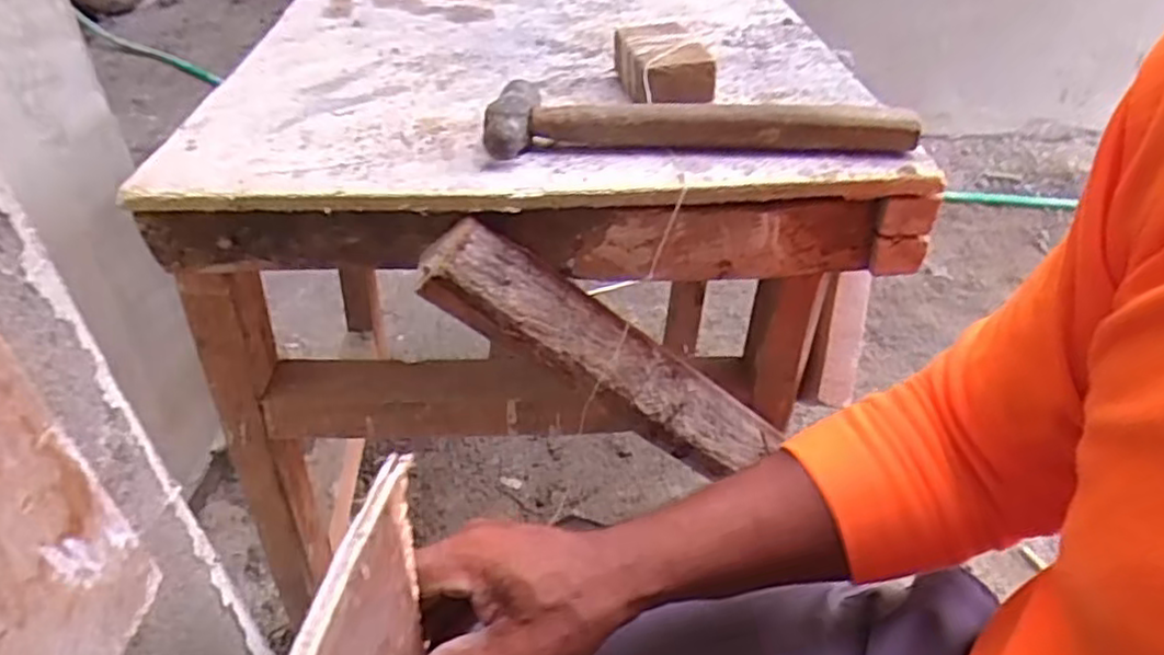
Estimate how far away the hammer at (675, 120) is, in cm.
50.1
